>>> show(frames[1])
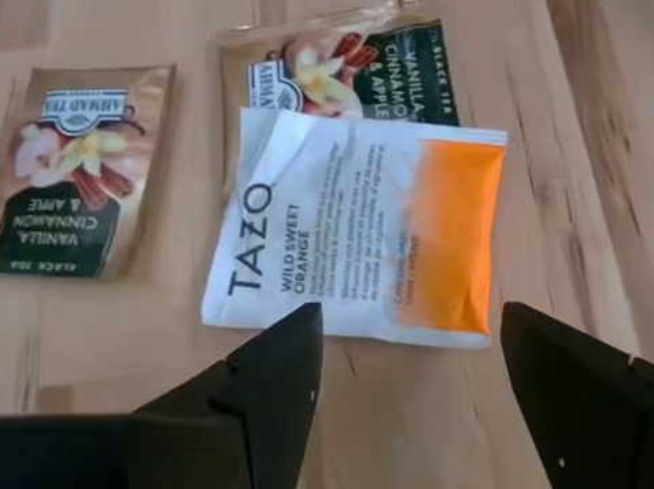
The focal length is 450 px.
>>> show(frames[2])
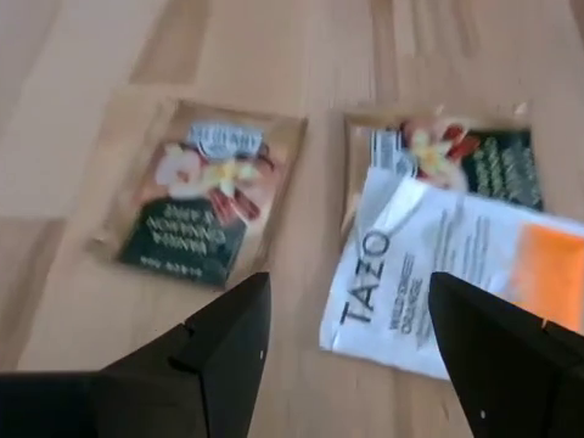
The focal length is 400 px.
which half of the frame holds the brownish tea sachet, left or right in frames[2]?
left
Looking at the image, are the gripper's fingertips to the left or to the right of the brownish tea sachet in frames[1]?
right
